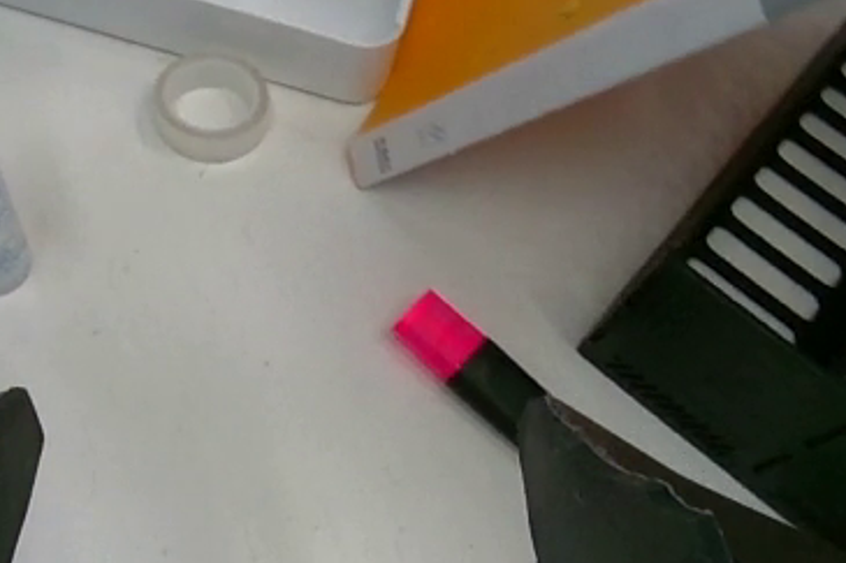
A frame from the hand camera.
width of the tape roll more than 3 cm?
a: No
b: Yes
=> b
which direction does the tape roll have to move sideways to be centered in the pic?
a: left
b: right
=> b
